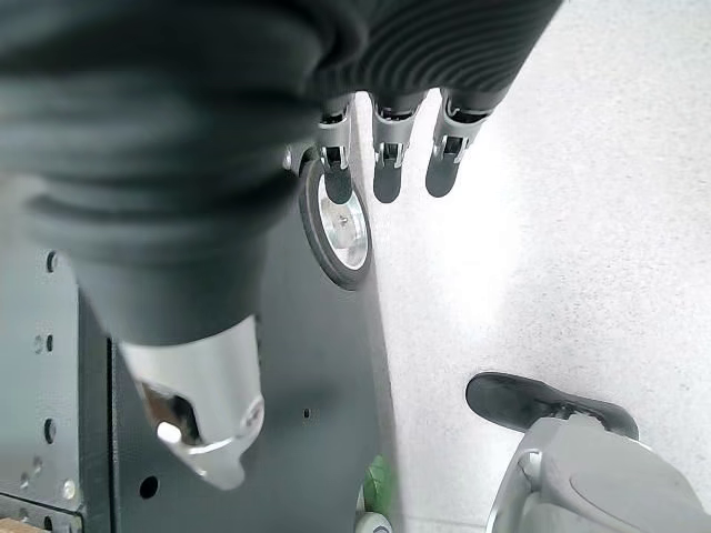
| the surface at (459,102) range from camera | 4.4 in. |
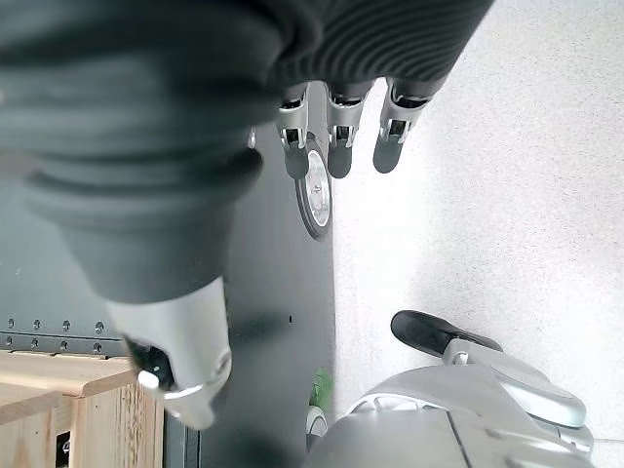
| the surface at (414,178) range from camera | 24.0 in. |
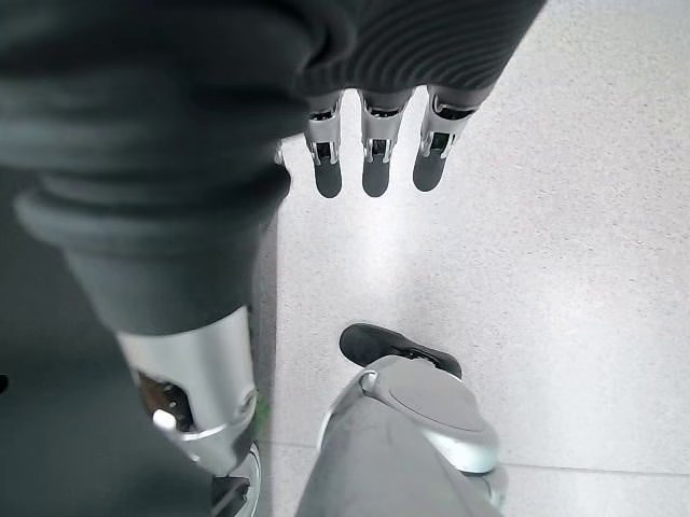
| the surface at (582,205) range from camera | 19.1 in. |
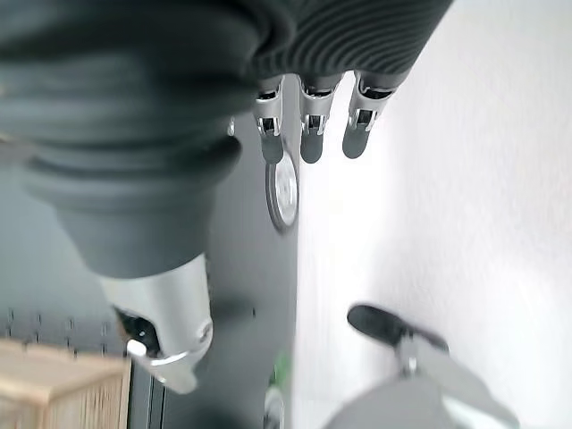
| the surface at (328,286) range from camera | 23.1 in. |
